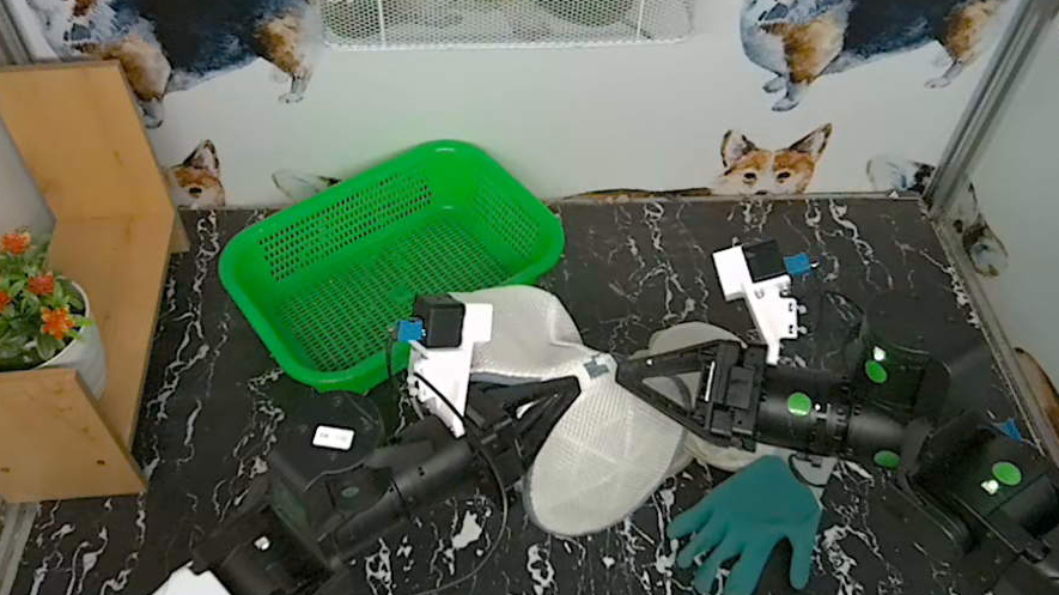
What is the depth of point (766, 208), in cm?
124.9
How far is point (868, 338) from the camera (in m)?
0.543
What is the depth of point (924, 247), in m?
1.199
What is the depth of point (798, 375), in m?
0.600
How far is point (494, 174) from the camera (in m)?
1.165
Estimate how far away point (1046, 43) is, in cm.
104.9
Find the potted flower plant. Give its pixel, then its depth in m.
(14, 310), 0.839 m
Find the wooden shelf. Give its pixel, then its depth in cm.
(35, 435), 85.3 cm
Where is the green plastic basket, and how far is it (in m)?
(326, 278), 1.153 m
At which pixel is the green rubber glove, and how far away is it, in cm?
(765, 502), 94.5 cm
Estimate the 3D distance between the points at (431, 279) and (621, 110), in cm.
33.6
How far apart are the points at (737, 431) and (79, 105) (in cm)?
80.0
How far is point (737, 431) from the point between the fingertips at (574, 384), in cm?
13.1
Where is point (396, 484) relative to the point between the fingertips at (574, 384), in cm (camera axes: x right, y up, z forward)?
-12.5, -5.7, -7.3
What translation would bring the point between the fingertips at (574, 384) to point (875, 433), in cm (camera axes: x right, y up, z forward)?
18.3, -2.1, -9.0
